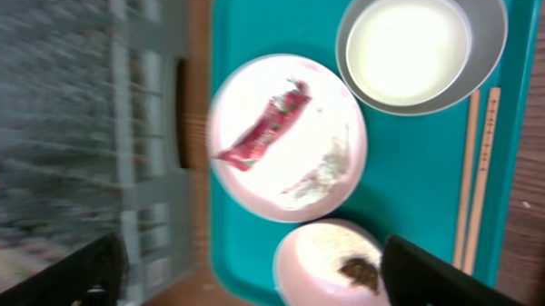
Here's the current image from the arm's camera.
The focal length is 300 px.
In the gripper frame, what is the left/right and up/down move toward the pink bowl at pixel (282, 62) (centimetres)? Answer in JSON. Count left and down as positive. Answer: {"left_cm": -3.1, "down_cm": -1.7}
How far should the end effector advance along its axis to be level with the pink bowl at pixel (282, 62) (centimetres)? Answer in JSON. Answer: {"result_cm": 25.3}
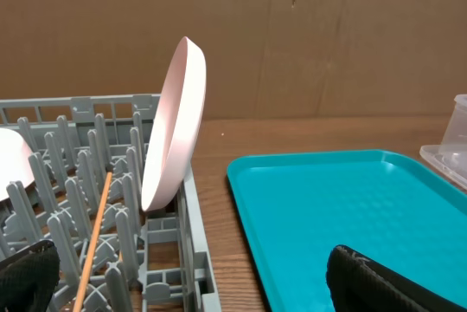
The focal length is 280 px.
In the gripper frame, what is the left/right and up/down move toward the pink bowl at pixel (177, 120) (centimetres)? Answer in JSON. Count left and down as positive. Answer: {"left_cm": 1.2, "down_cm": -0.3}
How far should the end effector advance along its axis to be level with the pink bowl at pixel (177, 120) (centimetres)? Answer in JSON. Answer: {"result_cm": 13.2}
